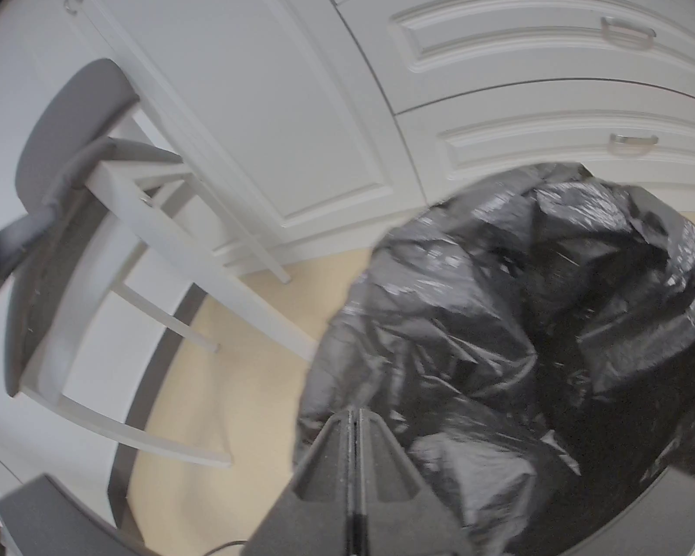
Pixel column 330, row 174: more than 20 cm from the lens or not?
yes
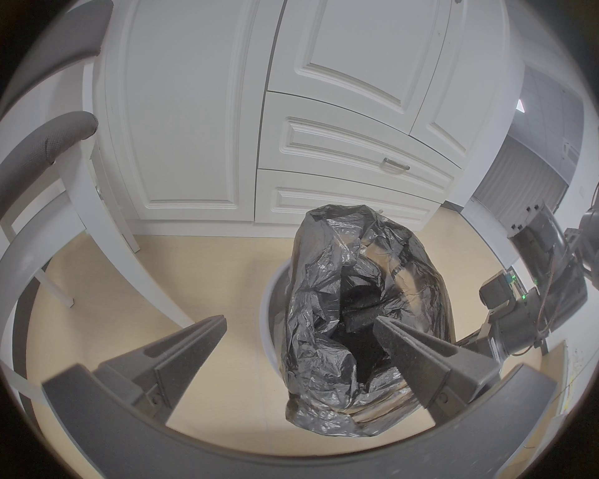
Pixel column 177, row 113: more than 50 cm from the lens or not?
no
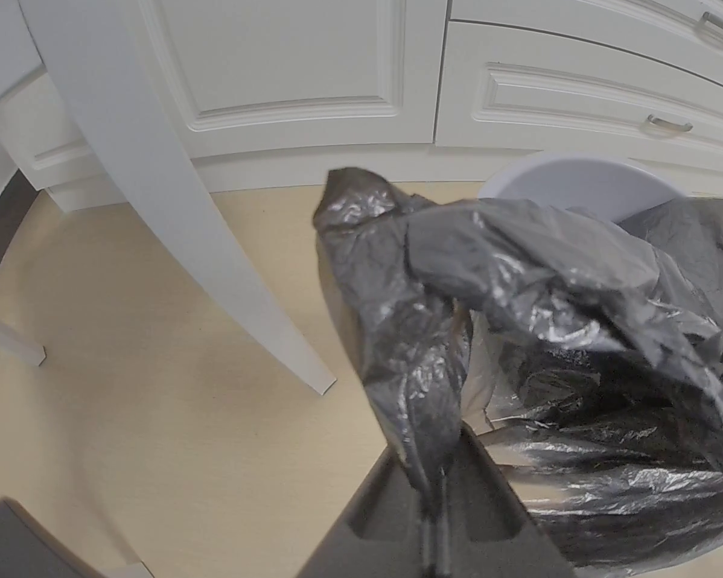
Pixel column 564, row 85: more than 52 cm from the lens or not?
no
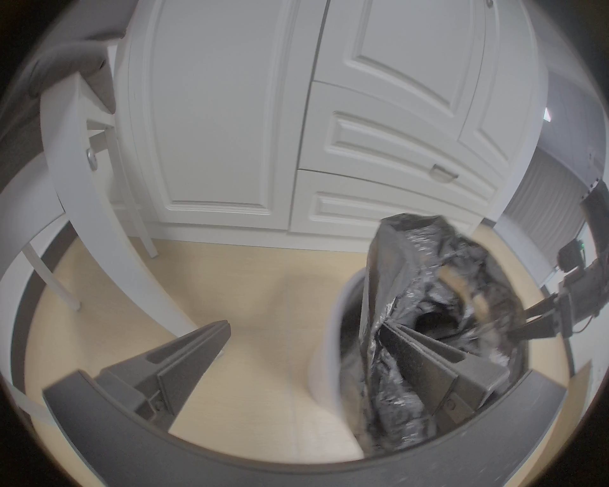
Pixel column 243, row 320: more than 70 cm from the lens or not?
no
